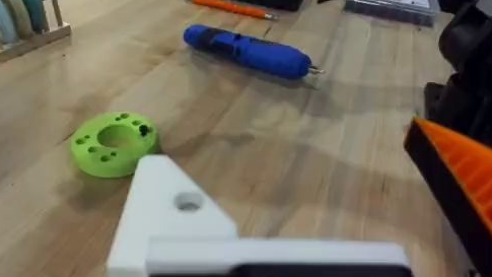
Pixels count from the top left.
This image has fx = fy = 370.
[request] What would the blue screwdriver measure tip to tip? Answer in a sentence.
[reply] It comes to about 225 mm.
[request] Is the green disc near column 115, row 138 small enough across to fit a 210 mm opening? Write 1 for yes and 0 for no.
[reply] 1
[request] Width across the blue screwdriver, please. Tell me briefly.
[reply] About 44 mm, judging by the image.
[request] What is the distance between the camera and the blue screwdriver? Answer in a sentence.
[reply] Its depth is about 531 mm.
[request] Tell me the distance from the camera to the green disc near column 115, row 138. Tell me briefly.
[reply] Somewhere near 406 mm.
